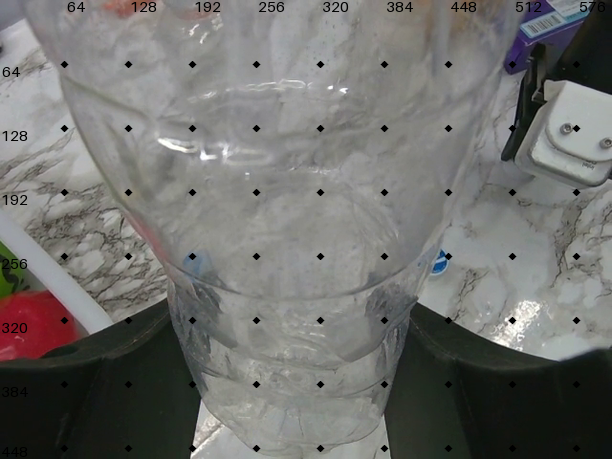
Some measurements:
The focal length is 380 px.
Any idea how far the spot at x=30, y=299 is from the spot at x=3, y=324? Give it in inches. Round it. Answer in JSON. {"result_in": 1}
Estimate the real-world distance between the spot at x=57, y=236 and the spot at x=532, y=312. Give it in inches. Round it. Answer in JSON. {"result_in": 17}
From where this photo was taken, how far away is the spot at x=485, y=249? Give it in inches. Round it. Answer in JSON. {"result_in": 13}
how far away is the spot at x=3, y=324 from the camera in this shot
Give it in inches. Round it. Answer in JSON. {"result_in": 9}
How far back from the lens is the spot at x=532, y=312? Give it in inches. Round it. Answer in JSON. {"result_in": 12}
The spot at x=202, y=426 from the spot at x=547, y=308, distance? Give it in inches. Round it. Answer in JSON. {"result_in": 12}
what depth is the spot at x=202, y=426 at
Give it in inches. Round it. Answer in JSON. {"result_in": 11}
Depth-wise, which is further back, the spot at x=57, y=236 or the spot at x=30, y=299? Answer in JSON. {"result": "spot at x=57, y=236"}
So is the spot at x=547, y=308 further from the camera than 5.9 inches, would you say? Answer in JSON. {"result": true}
